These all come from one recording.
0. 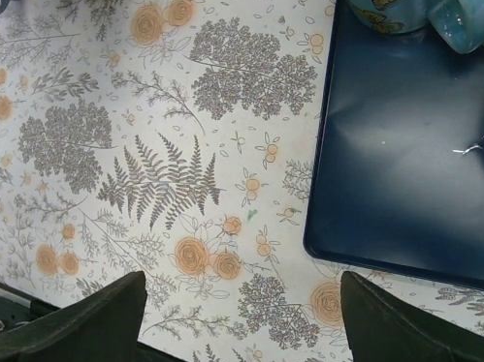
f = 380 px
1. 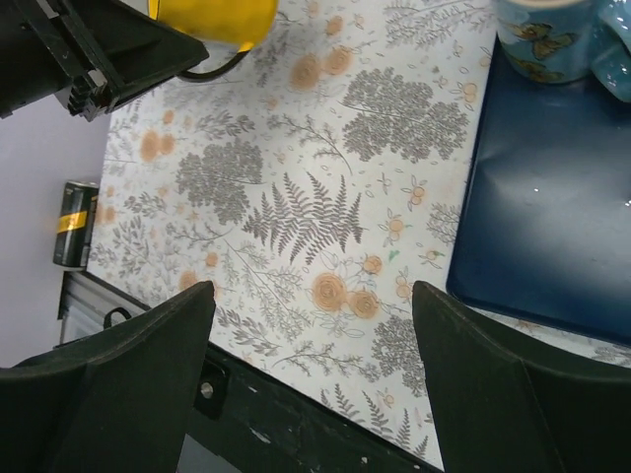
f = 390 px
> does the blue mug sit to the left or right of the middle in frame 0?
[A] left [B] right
[B]
